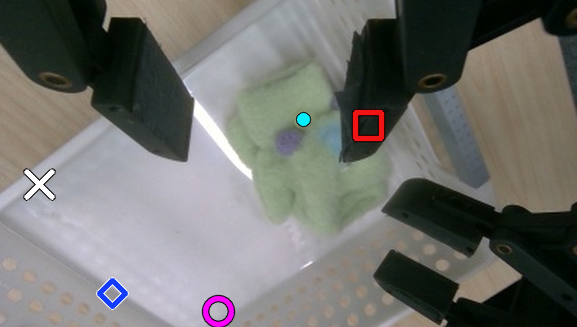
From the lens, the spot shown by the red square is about 7.1cm away.
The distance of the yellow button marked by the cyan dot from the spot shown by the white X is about 18.3cm.
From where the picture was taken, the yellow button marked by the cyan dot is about 19.0cm away.
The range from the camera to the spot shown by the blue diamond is 26.3cm.
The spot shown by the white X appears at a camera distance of 21.2cm.
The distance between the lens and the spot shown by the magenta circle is 29.4cm.
